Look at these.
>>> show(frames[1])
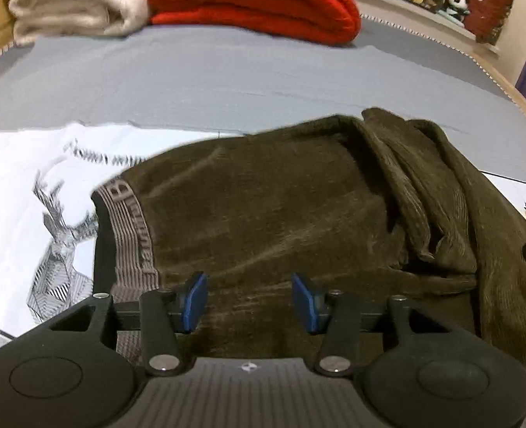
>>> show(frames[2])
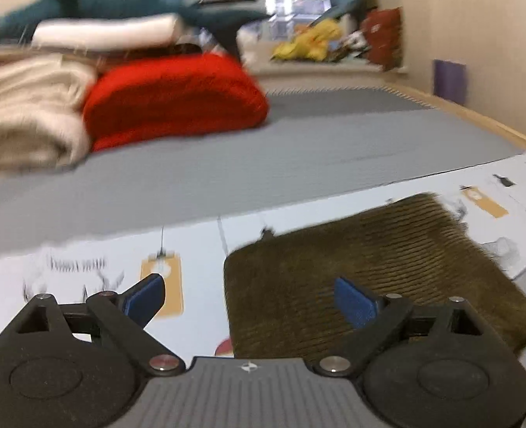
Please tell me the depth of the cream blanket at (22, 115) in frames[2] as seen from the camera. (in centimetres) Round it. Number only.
64
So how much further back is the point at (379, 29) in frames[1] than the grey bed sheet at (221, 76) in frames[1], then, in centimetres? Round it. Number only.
43
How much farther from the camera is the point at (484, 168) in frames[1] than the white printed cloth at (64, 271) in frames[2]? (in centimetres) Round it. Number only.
8
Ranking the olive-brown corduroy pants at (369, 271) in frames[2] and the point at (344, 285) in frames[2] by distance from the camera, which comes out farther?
olive-brown corduroy pants at (369, 271) in frames[2]
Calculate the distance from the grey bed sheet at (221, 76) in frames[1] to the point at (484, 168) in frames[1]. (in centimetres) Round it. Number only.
56
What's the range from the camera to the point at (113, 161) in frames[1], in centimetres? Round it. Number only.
34
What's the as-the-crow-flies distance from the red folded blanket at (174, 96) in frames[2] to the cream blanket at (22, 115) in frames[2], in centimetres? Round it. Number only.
51
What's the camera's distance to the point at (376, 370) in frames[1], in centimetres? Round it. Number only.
6
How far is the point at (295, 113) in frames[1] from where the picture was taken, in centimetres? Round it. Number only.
45
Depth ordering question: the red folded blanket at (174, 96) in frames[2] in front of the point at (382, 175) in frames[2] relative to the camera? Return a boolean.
false
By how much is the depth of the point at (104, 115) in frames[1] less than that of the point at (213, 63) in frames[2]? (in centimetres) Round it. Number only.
41
